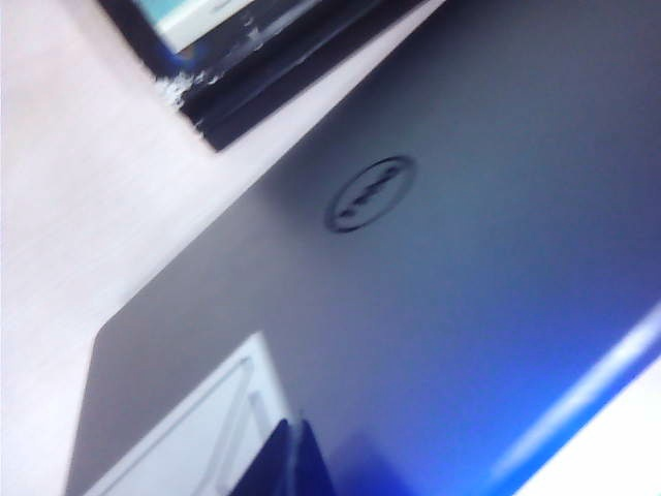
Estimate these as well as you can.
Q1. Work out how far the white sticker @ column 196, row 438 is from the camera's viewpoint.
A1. About 5.8 inches.

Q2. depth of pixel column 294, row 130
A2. Approximately 11.2 inches.

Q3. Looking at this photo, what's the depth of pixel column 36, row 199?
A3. Maybe 11.5 inches.

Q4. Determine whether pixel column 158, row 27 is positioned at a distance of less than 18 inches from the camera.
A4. Yes.

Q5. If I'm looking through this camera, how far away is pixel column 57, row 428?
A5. 11.2 inches.

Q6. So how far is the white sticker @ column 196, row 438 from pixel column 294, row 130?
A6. That's roughly 7.5 inches.

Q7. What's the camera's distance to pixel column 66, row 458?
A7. Close to 11.2 inches.

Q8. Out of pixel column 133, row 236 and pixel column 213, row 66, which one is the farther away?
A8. Pixel column 133, row 236 is further away.

